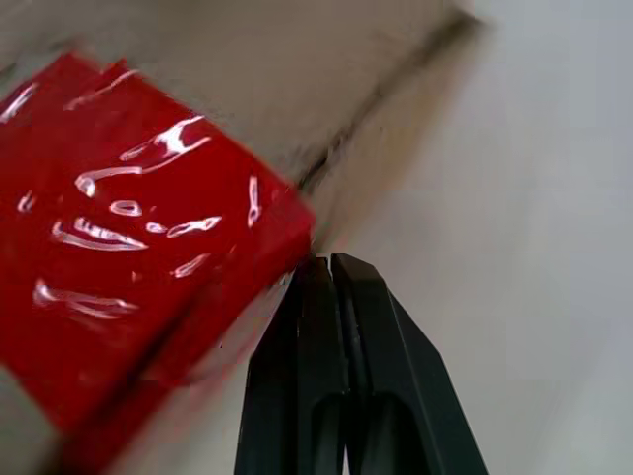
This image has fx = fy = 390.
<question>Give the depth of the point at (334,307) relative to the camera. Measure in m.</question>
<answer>0.070 m</answer>
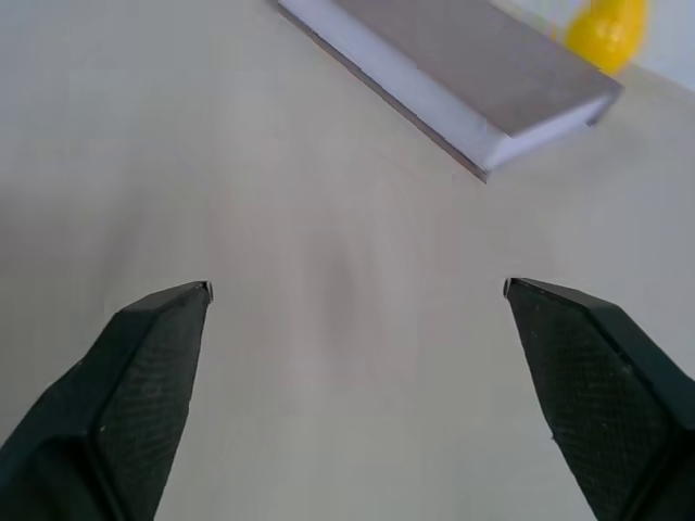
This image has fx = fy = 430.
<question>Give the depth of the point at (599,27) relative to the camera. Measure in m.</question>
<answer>0.393 m</answer>
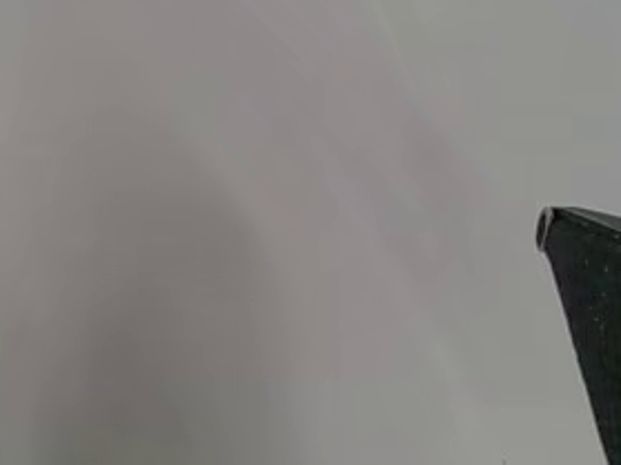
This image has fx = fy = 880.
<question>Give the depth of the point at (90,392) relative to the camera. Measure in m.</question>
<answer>0.117 m</answer>
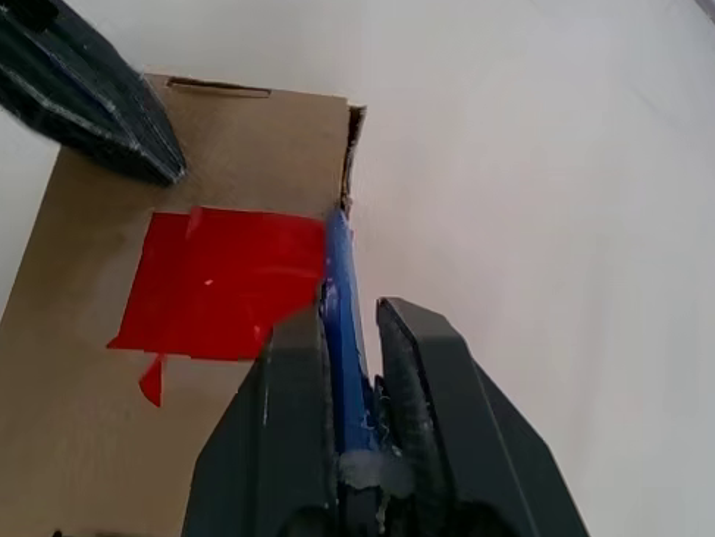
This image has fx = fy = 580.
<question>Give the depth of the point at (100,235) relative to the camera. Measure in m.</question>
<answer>0.153 m</answer>
